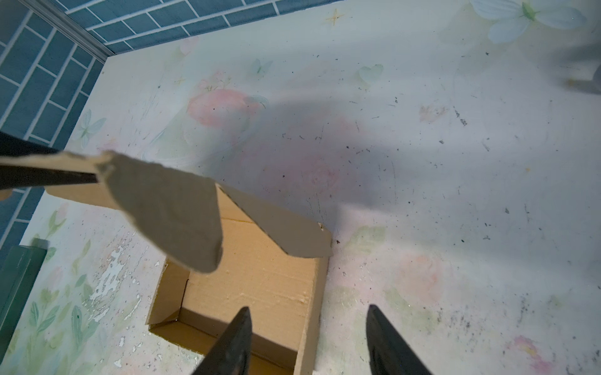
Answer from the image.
The offset in depth of the point at <192, 166> relative to the point at <414, 286> is 14.9 cm.
In this photo, of the point at <205, 39> and the point at <280, 43>, the one closer to the camera is the point at <280, 43>.
The estimated depth of the point at <492, 209> from the camera is 21.4 cm.
A straight line from the point at <280, 43> to the point at <97, 19> would be 52.7 cm long.
